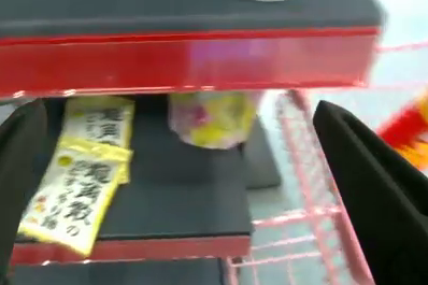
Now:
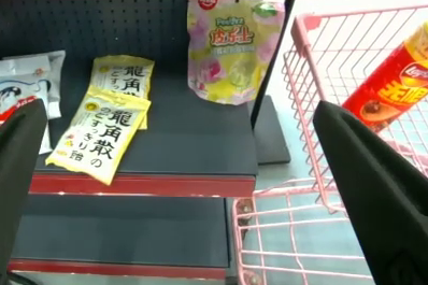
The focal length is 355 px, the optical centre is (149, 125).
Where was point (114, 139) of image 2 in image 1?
[92, 199]
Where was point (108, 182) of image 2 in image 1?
[86, 252]
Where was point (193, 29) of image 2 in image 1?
hidden
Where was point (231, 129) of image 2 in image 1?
[220, 178]
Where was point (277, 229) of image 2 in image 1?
[274, 265]
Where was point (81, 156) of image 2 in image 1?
[54, 223]
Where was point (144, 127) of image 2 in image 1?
[126, 180]
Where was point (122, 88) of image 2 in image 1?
[98, 136]
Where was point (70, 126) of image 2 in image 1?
[40, 186]
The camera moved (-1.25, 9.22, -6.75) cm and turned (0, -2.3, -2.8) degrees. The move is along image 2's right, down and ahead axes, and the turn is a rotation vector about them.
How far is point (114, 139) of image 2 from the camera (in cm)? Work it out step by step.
In image 1: (92, 199)
Lens distortion: small
Without the rotation = (92, 199) rotated by (0, 2.3, 2.8) degrees = (103, 196)
Shift in y = 196 - 139 = 57 px
Pixels from centre = 196 - 125 = 71 px
Depth = (focal length * move down - pixels from centre * move ahead) / shift = (355 * 9.22 - 71 * (-6.75)) / 57 = (3273.1 - (-479.25)) / 57 = 3752.35 / 57 = 65.8 cm
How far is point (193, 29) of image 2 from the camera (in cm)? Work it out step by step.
In image 1: hidden, so can't triangulate
Estimated depth ≈ 66.1 cm
